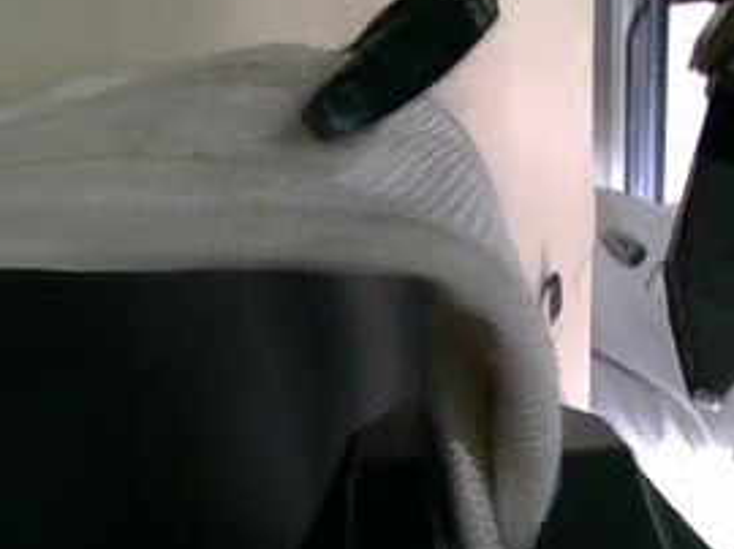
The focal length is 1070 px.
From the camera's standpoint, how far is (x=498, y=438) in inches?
2.81

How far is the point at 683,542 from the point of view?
6.9 cm

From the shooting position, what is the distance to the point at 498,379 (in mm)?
72

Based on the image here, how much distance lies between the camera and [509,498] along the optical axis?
0.070m
